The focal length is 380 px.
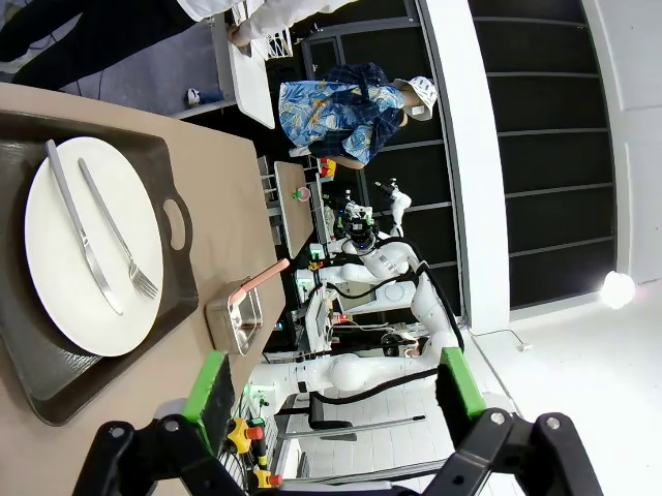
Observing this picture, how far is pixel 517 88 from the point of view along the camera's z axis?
425.7 cm

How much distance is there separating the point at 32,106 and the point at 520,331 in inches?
213.74

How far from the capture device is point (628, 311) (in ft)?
13.911

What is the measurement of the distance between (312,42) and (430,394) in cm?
447.1

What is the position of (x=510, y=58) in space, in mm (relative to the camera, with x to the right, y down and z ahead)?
(2408, -2606, 4141)

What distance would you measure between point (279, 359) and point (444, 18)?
433.9cm

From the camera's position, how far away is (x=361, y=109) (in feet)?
6.082

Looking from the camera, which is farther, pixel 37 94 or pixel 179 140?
pixel 179 140

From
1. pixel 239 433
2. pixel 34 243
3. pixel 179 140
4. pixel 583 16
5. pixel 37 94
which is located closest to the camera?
pixel 34 243

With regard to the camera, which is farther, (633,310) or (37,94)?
(633,310)

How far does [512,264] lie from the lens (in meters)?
4.920

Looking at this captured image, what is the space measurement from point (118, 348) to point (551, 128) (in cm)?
552.6

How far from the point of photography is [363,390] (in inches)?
45.05

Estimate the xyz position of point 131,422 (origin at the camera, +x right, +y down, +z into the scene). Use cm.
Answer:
(-24.7, 21.0, 39.3)

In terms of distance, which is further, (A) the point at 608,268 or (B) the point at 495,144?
(A) the point at 608,268

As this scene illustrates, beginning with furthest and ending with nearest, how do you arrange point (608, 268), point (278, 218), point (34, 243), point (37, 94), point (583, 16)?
1. point (608, 268)
2. point (583, 16)
3. point (278, 218)
4. point (37, 94)
5. point (34, 243)

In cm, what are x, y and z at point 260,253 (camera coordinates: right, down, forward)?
(-20.9, 0.0, 112.0)

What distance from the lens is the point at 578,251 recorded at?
483.8 centimetres

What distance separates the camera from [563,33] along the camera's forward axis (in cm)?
395.0

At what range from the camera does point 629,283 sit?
7.591 ft

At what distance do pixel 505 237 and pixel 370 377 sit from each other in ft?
13.836

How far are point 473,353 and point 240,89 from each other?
426.6 centimetres

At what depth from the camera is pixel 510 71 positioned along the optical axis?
4195mm
